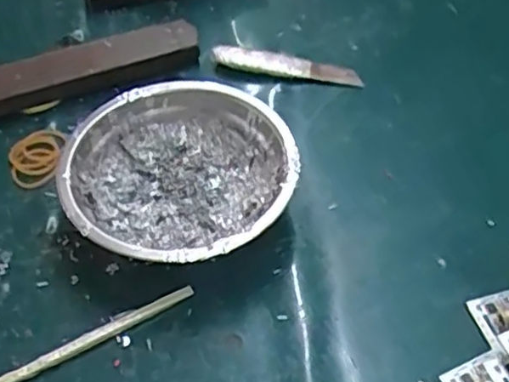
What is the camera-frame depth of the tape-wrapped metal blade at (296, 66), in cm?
44.8
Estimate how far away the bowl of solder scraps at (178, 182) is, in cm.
36.4
